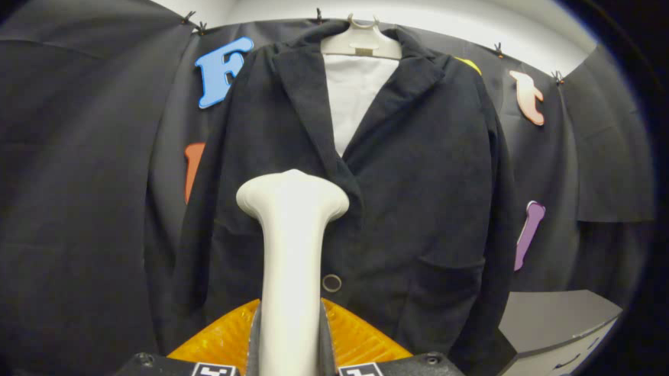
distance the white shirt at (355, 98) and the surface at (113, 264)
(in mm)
873

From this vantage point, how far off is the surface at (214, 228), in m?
0.276

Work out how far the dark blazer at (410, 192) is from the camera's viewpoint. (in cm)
27.1

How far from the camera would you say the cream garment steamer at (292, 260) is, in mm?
127

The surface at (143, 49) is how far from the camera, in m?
0.546

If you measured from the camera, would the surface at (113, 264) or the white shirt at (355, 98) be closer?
white shirt at (355, 98)

